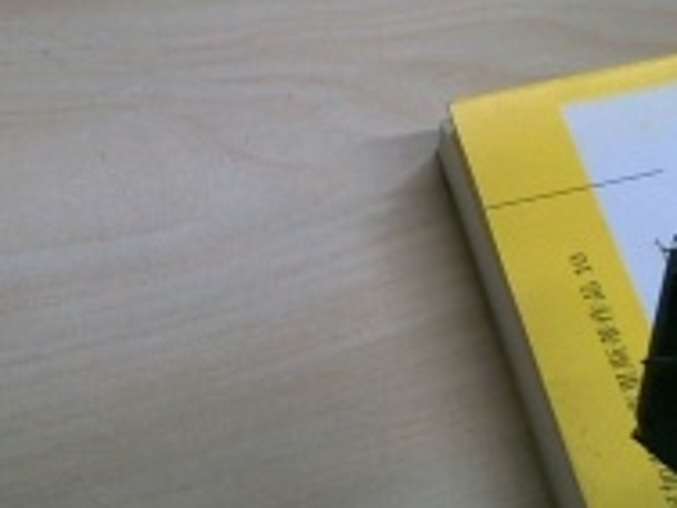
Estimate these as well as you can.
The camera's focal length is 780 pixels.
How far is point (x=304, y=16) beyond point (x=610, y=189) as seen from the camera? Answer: 0.030 meters.
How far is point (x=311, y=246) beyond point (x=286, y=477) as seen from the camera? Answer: 0.021 meters.
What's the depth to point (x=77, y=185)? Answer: 0.143 meters.
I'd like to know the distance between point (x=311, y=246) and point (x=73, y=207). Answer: 0.047 meters.
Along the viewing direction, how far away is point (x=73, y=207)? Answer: 0.141 meters.
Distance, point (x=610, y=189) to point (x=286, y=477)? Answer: 0.077 meters.
